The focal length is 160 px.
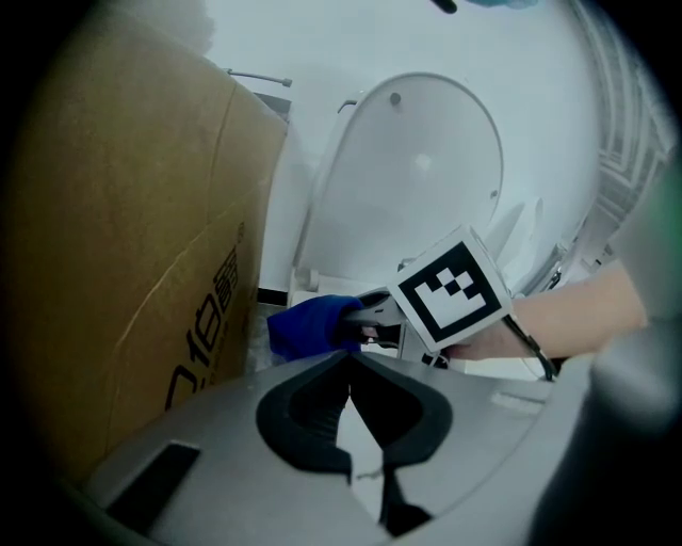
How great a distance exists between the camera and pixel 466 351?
4.45 inches

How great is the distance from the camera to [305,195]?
17.00 inches

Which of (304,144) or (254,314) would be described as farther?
(254,314)

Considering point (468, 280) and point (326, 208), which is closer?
point (468, 280)

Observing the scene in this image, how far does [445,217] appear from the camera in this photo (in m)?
0.262

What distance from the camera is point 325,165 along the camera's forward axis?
18.5 centimetres

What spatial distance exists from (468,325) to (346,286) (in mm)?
229

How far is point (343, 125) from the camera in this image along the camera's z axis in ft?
0.519

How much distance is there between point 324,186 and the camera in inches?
7.76

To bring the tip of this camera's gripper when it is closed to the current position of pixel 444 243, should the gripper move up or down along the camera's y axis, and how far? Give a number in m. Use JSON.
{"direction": "up", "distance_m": 0.070}

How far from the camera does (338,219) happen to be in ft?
0.761

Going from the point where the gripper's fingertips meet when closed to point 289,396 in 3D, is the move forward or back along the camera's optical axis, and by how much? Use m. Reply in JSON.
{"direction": "back", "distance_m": 0.056}

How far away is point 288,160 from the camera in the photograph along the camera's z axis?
36.3 cm

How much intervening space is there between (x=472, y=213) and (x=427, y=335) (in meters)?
0.311

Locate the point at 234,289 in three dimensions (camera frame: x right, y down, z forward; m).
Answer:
(-0.191, 0.033, 0.254)

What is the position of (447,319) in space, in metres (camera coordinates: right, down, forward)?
(0.068, 0.031, 0.092)

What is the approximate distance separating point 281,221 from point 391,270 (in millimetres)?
355

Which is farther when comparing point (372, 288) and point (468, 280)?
point (372, 288)

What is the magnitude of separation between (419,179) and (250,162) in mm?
250

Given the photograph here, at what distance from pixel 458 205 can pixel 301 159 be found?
1.269 feet

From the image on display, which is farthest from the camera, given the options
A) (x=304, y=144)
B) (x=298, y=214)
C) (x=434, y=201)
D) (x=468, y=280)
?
(x=298, y=214)

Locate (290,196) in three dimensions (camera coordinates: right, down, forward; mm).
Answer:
(-149, -213, 425)

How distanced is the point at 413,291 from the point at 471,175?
28.9cm

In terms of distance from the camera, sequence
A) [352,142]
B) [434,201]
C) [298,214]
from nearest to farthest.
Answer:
[352,142]
[434,201]
[298,214]

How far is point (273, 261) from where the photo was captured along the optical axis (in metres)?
0.552

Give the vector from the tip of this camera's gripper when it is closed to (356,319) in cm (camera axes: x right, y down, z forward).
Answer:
(0.6, -0.4, 5.0)

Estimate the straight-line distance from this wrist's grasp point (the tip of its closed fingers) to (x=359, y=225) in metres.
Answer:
0.185
